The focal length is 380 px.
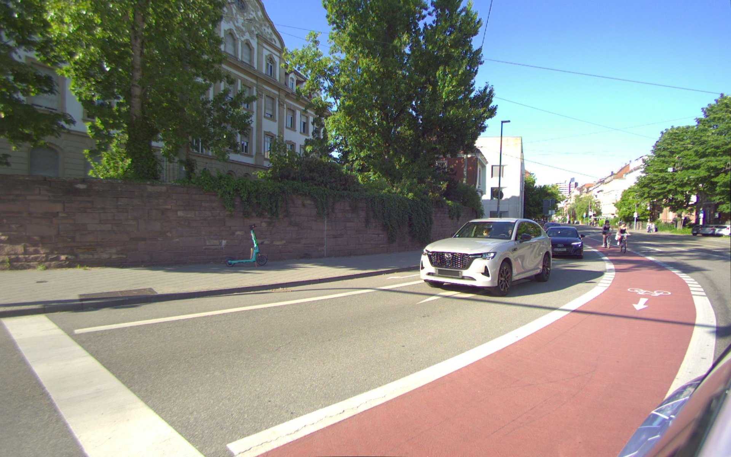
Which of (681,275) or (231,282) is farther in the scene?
(681,275)

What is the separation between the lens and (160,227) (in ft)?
36.1

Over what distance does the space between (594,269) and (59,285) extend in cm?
1468

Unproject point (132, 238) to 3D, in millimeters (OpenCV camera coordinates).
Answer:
(-6450, 399, 10693)

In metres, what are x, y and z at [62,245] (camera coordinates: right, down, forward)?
(-7.92, 0.53, 10.03)

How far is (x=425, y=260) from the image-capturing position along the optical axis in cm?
879

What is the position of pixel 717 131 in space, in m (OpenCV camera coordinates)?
(38.20, -9.50, 40.50)

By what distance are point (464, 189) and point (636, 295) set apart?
23.7m

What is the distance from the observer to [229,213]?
11921mm

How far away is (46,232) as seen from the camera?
32.4ft

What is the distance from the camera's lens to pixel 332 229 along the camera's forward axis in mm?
14358

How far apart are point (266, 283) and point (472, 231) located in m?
5.74

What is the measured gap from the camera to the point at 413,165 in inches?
911

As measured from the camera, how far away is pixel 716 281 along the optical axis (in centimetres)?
973

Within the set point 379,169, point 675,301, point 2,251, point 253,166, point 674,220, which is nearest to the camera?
point 675,301

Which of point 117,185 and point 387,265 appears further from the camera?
point 387,265

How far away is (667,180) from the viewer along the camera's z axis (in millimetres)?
55009

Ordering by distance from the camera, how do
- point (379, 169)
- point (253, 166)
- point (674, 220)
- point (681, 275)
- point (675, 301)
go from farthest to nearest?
point (674, 220)
point (253, 166)
point (379, 169)
point (681, 275)
point (675, 301)

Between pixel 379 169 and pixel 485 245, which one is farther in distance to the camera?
pixel 379 169

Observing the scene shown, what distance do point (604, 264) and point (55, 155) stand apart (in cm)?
3008

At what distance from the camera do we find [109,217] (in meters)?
10.4

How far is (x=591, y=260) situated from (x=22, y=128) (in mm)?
20414

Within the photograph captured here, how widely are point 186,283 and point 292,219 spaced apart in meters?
5.19
